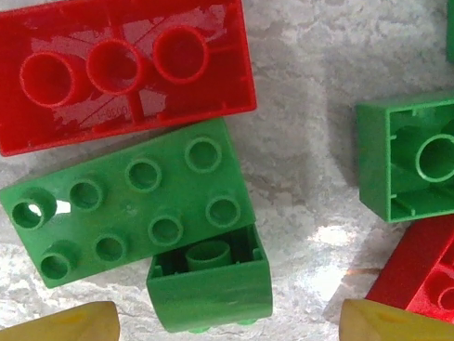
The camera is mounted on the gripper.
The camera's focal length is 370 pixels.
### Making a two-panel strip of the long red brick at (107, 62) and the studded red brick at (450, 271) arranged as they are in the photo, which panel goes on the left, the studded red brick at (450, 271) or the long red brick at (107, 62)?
the long red brick

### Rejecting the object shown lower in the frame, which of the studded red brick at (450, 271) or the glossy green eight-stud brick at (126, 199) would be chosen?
the glossy green eight-stud brick

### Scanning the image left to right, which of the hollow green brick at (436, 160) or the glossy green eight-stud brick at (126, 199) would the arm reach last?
the hollow green brick

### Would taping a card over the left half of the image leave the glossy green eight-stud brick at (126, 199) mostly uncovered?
no

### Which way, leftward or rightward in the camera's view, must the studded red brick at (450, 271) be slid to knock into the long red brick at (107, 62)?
leftward

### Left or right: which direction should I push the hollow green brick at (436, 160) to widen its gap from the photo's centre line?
right

